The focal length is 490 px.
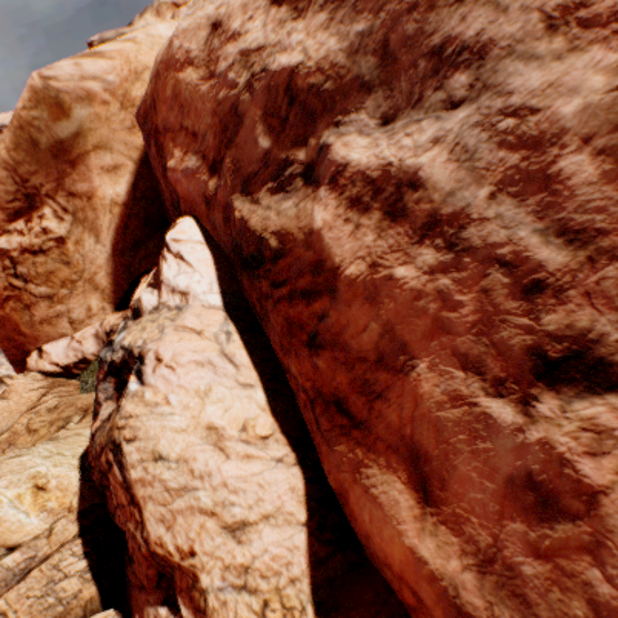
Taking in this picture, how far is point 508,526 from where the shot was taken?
1.90 metres

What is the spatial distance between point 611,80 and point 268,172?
1.88m

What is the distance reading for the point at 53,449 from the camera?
3971mm

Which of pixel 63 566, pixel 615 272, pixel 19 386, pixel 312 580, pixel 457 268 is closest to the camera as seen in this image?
pixel 615 272

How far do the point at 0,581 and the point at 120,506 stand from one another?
153 cm

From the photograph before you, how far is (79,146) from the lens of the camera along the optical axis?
4962mm

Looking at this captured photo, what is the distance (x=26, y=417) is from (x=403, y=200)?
4.27m

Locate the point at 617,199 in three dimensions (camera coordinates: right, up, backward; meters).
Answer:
(0.99, 0.35, -1.83)

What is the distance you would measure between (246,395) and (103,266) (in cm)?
298

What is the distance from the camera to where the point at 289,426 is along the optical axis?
299 cm

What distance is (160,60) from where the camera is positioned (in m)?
4.09

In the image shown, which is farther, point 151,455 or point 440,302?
point 151,455

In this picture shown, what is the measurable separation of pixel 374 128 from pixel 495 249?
1036 millimetres

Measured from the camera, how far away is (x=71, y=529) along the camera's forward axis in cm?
357

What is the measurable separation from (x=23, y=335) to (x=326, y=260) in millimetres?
4431

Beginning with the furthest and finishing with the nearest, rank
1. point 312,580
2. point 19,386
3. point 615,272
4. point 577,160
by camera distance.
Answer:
1. point 19,386
2. point 312,580
3. point 577,160
4. point 615,272

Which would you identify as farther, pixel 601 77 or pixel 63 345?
pixel 63 345

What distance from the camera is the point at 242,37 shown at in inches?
140

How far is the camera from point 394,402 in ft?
7.79

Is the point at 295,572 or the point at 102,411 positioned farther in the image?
the point at 102,411

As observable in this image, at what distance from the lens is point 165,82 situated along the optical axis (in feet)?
13.2

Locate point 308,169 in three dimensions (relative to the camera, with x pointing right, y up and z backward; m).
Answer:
(-0.03, 0.82, -3.08)

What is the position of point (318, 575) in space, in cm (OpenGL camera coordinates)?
(5, -153, -272)
